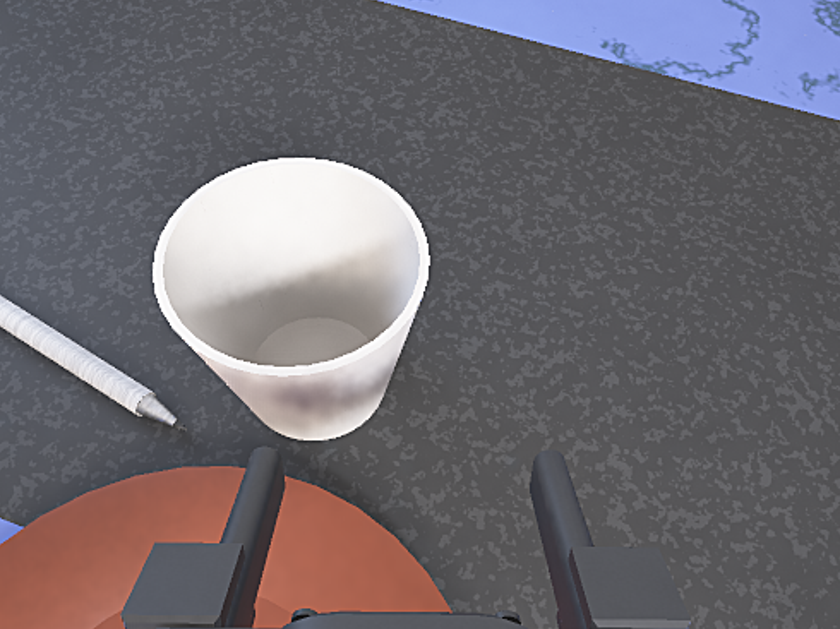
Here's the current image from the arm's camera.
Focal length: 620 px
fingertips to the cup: 13 cm
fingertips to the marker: 18 cm
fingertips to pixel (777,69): 38 cm
